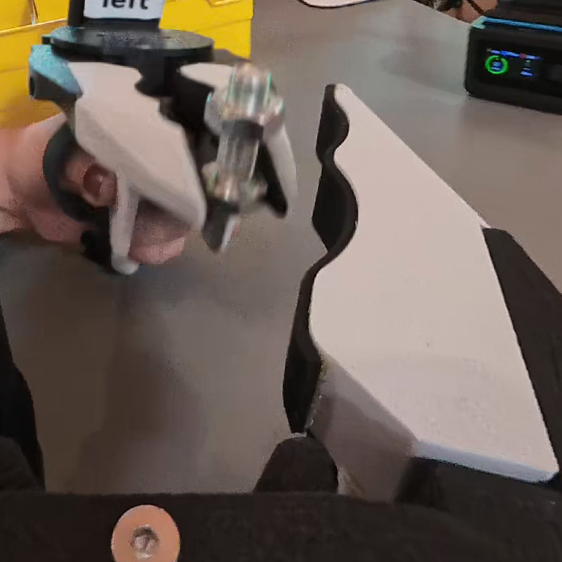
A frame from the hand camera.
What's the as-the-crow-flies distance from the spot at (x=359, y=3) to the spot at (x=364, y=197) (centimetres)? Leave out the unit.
56.8
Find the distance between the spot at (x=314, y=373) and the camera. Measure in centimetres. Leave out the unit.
7.8
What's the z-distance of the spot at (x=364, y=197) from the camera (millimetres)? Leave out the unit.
100
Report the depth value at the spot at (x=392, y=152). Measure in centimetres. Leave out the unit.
11.0
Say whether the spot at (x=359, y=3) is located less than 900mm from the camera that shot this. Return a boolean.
true
